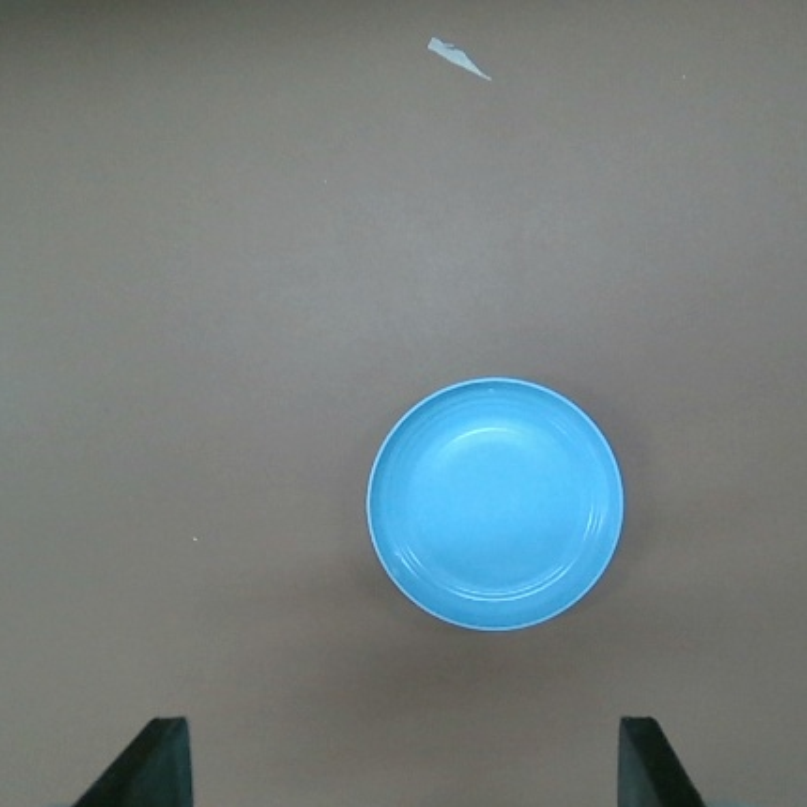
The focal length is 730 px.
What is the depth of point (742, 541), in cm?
58.5
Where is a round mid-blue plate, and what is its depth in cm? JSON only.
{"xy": [494, 488], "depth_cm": 57.8}
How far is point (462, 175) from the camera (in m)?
0.558
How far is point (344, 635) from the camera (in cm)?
59.7
